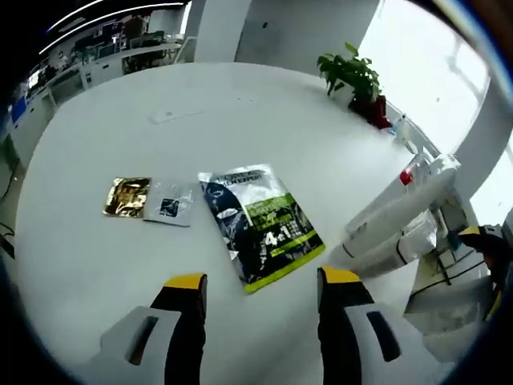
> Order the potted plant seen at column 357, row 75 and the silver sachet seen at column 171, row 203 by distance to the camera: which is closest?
the silver sachet
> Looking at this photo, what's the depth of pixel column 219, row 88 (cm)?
45.2 cm
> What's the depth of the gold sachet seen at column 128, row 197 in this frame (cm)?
17.4 cm
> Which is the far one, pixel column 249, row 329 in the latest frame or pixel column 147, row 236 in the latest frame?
pixel column 147, row 236 in the latest frame
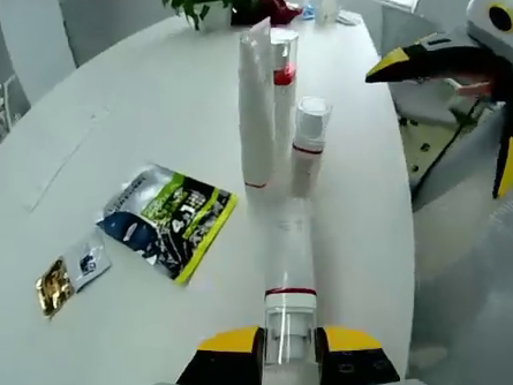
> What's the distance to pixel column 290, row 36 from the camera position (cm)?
19.9 cm
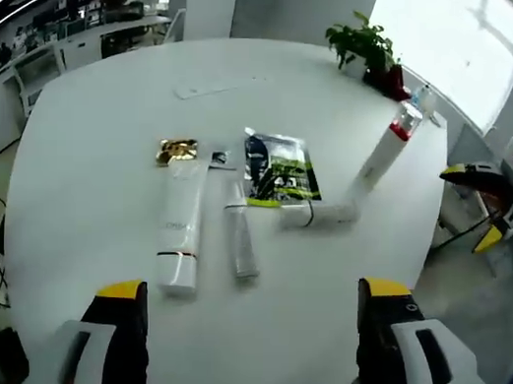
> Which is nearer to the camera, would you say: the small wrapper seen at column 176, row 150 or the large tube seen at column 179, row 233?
the large tube
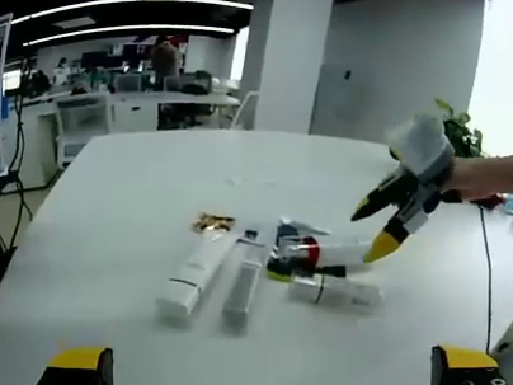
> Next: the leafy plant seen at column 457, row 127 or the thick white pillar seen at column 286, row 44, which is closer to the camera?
the leafy plant
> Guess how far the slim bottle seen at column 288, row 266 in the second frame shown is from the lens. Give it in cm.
13.5 cm
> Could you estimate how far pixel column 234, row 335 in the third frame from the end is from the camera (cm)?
9.3 cm
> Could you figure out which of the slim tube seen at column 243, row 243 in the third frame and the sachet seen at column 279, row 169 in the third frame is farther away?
the sachet
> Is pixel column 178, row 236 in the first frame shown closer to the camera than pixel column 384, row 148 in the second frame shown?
yep
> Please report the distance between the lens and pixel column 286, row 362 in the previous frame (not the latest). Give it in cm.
16.4 cm
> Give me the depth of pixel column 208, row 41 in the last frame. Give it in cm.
571.4 cm
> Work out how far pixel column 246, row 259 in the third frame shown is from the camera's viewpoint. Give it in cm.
20.4 cm
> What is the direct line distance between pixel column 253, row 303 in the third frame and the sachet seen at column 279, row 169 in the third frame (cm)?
20.3 cm
